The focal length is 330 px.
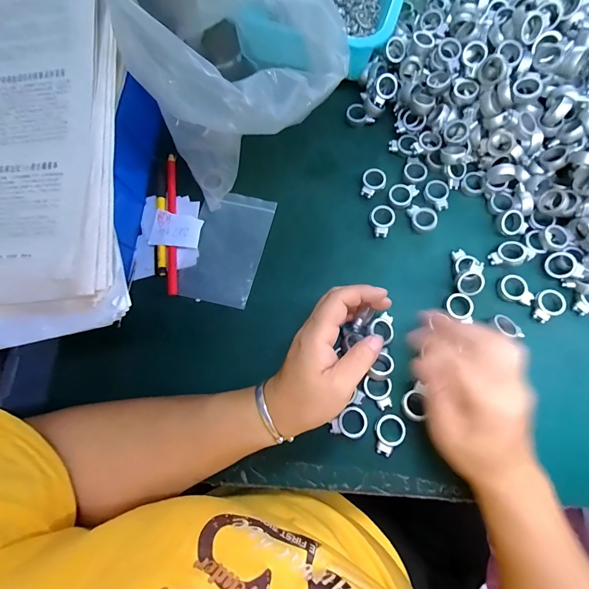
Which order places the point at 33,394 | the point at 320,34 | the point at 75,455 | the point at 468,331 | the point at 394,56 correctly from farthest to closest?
the point at 394,56 → the point at 33,394 → the point at 320,34 → the point at 75,455 → the point at 468,331

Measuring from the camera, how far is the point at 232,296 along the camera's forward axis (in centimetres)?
34.6

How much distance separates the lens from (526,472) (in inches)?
9.01

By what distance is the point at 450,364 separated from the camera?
231 millimetres

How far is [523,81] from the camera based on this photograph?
0.301 metres

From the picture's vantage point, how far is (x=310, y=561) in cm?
23.0

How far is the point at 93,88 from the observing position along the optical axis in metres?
0.262

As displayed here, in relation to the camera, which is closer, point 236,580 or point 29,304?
point 236,580

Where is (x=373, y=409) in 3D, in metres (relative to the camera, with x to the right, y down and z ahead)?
(0.075, 0.106, 0.302)

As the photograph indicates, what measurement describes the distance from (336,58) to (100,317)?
0.973 ft

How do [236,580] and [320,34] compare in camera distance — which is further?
[320,34]

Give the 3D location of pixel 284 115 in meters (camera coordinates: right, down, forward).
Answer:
(-0.007, -0.153, 0.276)

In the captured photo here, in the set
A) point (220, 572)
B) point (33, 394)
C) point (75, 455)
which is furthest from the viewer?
point (33, 394)

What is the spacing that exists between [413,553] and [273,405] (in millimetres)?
268

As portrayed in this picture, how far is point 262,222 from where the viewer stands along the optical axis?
362 millimetres

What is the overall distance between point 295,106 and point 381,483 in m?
0.339

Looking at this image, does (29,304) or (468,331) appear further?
(29,304)

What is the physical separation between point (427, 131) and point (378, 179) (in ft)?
0.258

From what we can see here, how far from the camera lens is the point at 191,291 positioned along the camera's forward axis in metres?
0.353

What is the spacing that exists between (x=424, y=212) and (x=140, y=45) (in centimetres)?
28.1

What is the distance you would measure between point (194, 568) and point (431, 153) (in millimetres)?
408

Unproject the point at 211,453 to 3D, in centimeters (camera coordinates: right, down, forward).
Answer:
(-6.1, 12.0, 25.7)

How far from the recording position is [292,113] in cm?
28.4
